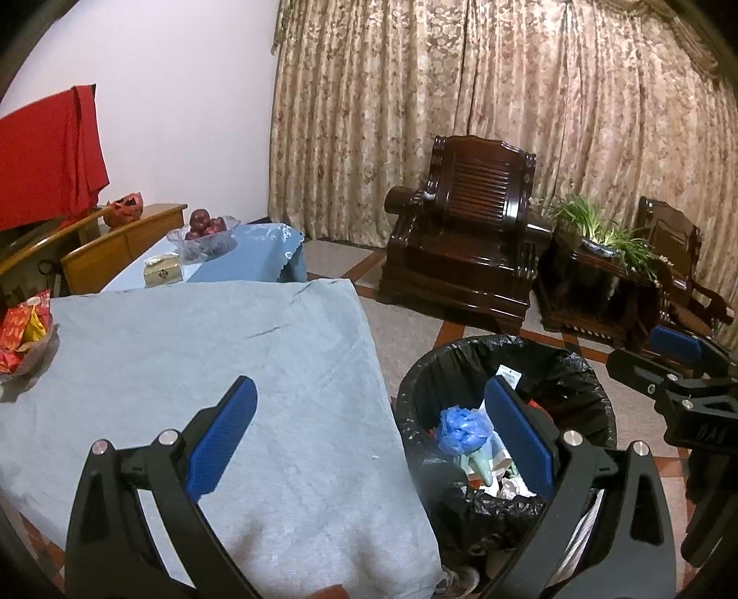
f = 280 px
**Which lies at the greater depth: the surface at (243, 155) or the surface at (483, 507)? Reply in plain English.**
The surface at (243, 155) is further away.

**Depth to the surface at (213, 121), please. Reply in plain English.**
Somewhere near 1.60 m.

**The surface at (308, 167) is how far from the surface at (483, 507)? Reply in plain English.**
I get 2.59 m.

**Where along the depth axis is the surface at (520, 143), counting from the camera? Reply in plain English.**
The surface at (520, 143) sits about 1.54 m away.

